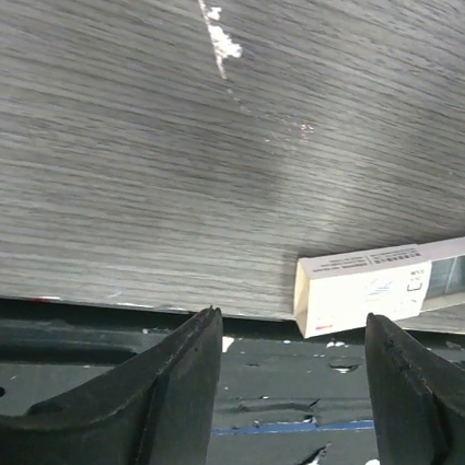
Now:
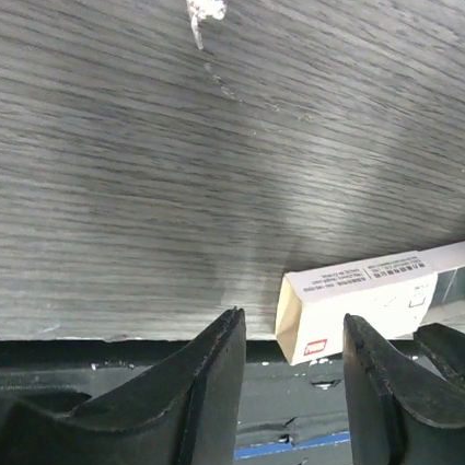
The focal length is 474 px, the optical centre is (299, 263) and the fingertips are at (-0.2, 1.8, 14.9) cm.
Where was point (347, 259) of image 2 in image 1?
[353, 249]
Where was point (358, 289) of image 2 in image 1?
[359, 271]
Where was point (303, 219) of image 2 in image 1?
[312, 212]
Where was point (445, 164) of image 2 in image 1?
[433, 167]
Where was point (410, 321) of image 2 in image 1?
[410, 304]
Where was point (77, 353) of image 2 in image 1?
[133, 318]
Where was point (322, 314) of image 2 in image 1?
[328, 292]
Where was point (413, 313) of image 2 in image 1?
[411, 297]
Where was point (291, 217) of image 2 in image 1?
[301, 210]
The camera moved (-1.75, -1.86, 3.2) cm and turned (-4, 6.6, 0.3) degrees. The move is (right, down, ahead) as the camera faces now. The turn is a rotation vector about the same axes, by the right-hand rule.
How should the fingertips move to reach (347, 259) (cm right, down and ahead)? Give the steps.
In image 1: (353, 249)
Lens distortion: small
Corrected for the turn = (353, 249) rotated by (4, -6.6, -0.3) degrees = (298, 216)
Parallax in x = 298 - 347 = -49 px
Pixels from centre = 298 - 299 = -1 px
Depth = (focal length * move right - pixels from centre * move ahead) / parallax = (474 * (-1.75) - (-1) * 3.2) / (-49) = (-829.5 - (-3.2)) / (-49) = -826.3 / (-49) = 16.9 cm
Right of the camera = (x - centre x) * depth / focal length = (347 - 299) * 16.9 / 474 = 1.7 cm
Down from the camera = (y - centre y) * depth / focal length = (259 - 263) * 16.9 / 474 = -0.1 cm
From the fingertips = (right, down, depth) - fingertips = (1.7, -0.1, 16.9) - (-0.2, 1.8, 14.9) = (1.9, -1.9, 2.0) cm
If I closed now, would that point be between the fingertips? no
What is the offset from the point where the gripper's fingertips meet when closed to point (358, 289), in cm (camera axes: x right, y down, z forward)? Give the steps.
In image 1: (359, 271)
Lens distortion: small
Corrected for the turn = (359, 271) rotated by (4, -6.6, -0.3) degrees = (304, 238)
Parallax in x = 304 - 358 = -54 px
Pixels from centre = 304 - 299 = 5 px
Depth = (focal length * move right - pixels from centre * move ahead) / parallax = (474 * (-1.75) - 5 * 3.2) / (-54) = (-829.5 - 16) / (-54) = -845.5 / (-54) = 15.7 cm
Right of the camera = (x - centre x) * depth / focal length = (358 - 299) * 15.7 / 474 = 2.0 cm
Down from the camera = (y - centre y) * depth / focal length = (289 - 263) * 15.7 / 474 = 0.9 cm
From the fingertips = (right, down, depth) - fingertips = (2.0, 0.9, 15.7) - (-0.2, 1.8, 14.9) = (2.2, -0.9, 0.8) cm
If I closed now, would that point be between the fingertips? maybe
